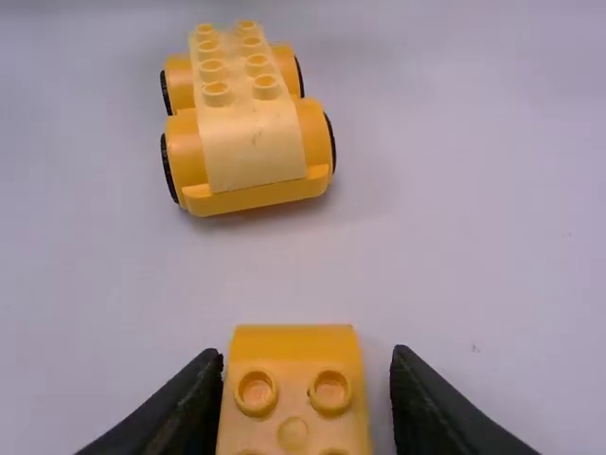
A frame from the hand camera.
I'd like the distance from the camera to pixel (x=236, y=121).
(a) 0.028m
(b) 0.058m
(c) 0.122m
c
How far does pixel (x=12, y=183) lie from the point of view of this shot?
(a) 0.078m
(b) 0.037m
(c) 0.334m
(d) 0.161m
d
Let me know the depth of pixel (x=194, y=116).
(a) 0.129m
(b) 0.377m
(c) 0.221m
a
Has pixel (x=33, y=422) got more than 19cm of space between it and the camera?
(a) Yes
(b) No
b
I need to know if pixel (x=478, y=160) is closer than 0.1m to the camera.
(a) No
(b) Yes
a
